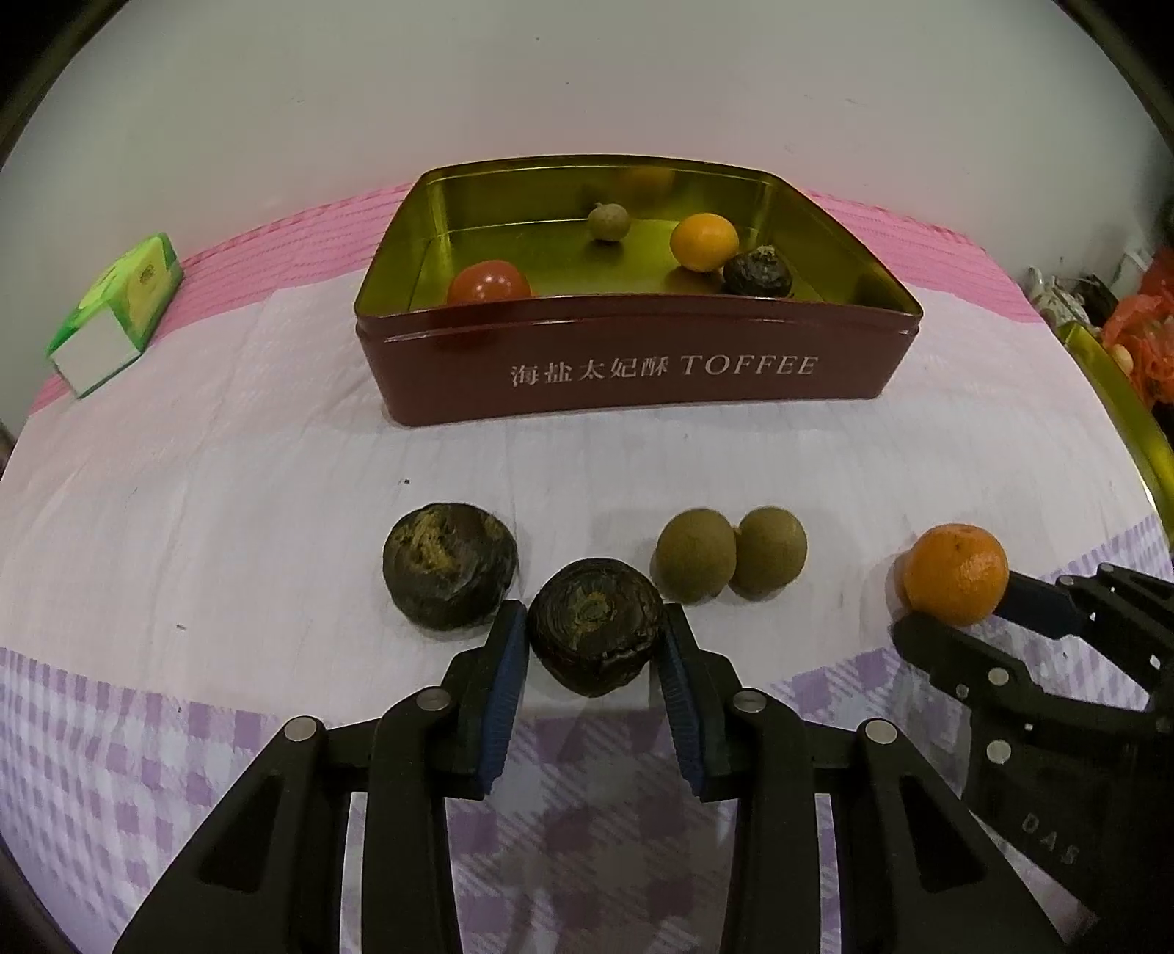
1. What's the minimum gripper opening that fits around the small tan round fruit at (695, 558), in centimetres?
2.3
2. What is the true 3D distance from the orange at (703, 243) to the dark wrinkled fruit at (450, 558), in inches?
7.9
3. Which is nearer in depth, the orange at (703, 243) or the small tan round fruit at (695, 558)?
small tan round fruit
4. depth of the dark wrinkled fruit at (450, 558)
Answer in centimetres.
11.1
